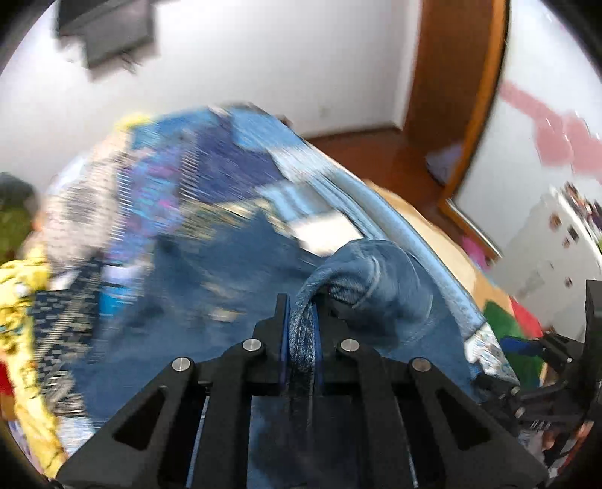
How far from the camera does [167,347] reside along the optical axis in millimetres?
197

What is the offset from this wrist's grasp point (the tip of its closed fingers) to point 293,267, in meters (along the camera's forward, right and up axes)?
(0.140, -0.010, 0.008)

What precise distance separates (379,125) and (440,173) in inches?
35.01

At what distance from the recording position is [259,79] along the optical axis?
113.5 centimetres

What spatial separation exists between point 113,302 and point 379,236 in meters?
0.420

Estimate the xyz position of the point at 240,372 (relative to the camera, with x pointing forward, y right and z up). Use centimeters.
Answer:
(6.2, -1.9, -4.0)

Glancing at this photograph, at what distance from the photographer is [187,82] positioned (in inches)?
36.89

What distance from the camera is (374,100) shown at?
5.377 feet

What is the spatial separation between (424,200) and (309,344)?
141.6 cm

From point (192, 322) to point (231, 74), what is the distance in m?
1.376

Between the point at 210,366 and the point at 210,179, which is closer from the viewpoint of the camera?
the point at 210,366

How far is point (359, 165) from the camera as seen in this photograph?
4.907 ft

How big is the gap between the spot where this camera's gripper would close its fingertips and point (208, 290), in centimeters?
14.8

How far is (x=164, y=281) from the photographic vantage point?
8.69 inches

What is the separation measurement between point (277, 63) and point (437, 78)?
1.263 m

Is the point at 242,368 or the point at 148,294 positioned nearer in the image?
the point at 242,368

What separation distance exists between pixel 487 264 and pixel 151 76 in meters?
2.005

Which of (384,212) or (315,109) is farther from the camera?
(315,109)

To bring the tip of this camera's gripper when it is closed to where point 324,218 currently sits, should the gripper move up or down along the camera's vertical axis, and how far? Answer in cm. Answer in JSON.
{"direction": "up", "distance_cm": 7.6}

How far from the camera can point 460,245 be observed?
3.283 ft

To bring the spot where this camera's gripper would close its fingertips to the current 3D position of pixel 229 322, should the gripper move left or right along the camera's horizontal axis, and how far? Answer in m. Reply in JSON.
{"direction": "left", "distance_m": 0.076}

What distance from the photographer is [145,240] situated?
0.339 m

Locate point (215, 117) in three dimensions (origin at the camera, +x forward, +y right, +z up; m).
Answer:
(0.541, -0.239, 0.352)

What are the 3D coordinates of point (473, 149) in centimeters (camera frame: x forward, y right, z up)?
(81.5, 82.5, 45.7)

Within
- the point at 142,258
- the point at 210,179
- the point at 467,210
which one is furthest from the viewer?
the point at 467,210

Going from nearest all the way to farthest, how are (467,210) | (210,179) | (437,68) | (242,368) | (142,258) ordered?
(242,368) < (142,258) < (210,179) < (467,210) < (437,68)

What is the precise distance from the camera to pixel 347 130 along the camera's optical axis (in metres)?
1.762
